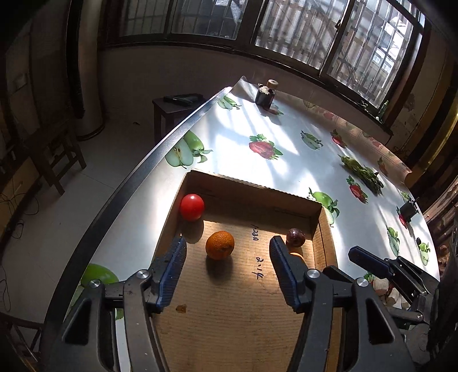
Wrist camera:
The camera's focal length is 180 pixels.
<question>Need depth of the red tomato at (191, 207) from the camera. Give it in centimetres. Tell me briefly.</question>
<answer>About 20.0 cm from the camera.</answer>
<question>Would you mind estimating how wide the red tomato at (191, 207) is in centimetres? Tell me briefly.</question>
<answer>2.8 cm wide.</answer>
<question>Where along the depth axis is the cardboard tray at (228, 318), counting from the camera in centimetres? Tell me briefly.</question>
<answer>15.1 cm.</answer>
